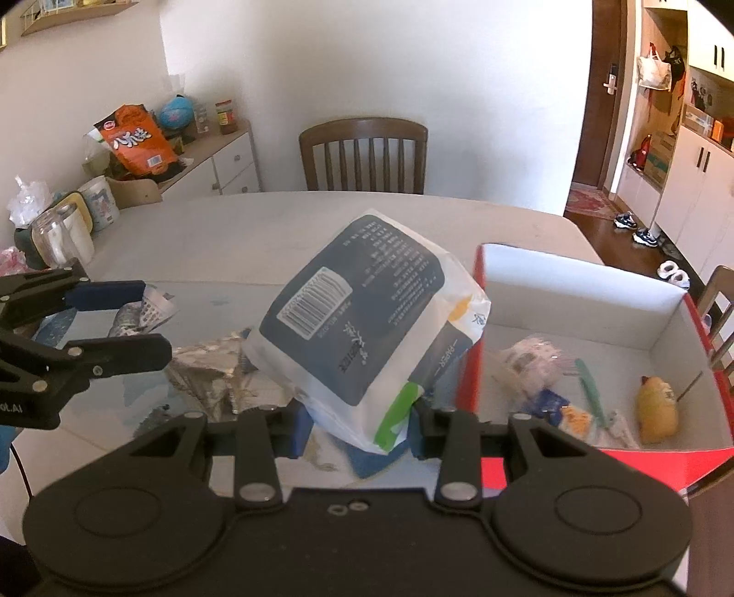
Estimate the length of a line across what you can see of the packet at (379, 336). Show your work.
Actual size ~ 7.1 cm
Edge pixels: (297, 274), (436, 379)
Size in the image = sqrt((436 - 297)**2 + (379 - 274)**2) = 174 px
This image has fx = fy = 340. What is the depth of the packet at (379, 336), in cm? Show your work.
Distance from the camera = focal length * actual size / size in the image = 340 * 7.1 / 174 = 13.9 cm
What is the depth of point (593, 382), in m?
0.305
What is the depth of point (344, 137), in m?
1.080
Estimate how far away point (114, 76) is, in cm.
71.6
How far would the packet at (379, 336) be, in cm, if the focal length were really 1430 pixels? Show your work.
Distance from the camera = focal length * actual size / size in the image = 1430 * 7.1 / 174 = 58.4 cm
